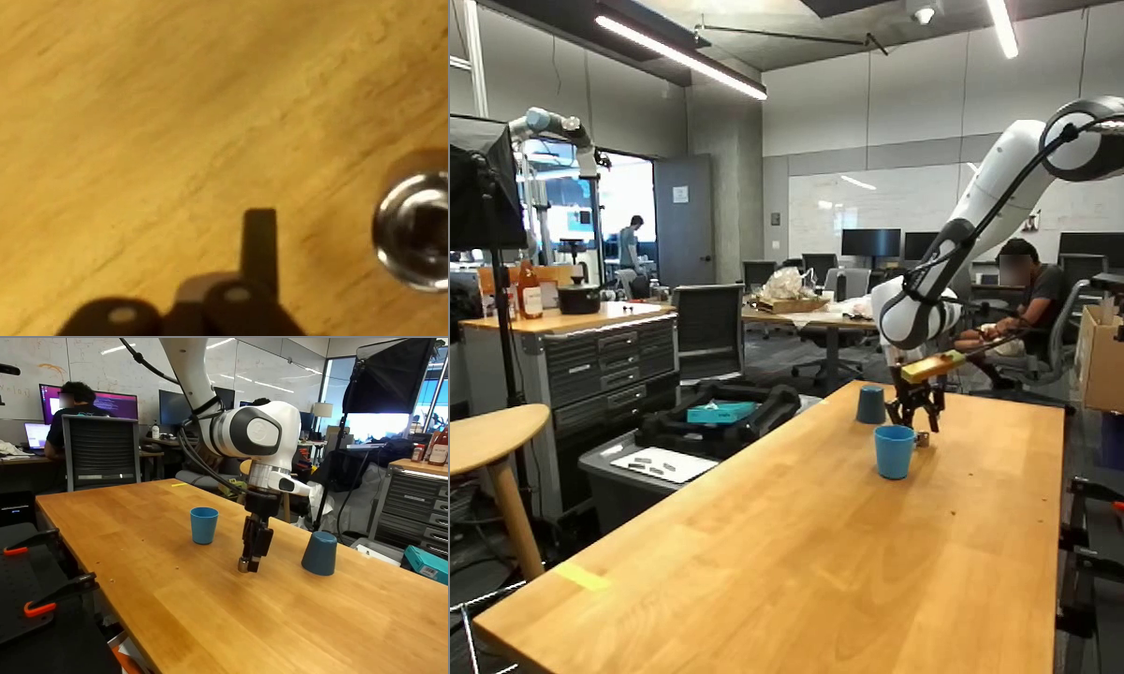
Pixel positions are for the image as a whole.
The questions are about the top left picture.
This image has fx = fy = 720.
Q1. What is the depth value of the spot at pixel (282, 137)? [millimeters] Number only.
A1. 182

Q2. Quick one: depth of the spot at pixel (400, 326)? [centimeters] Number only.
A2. 18.4

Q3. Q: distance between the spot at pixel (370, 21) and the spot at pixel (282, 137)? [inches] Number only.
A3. 1.4

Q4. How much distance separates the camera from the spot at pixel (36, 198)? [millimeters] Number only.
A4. 204

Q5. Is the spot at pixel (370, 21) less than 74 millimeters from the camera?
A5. no

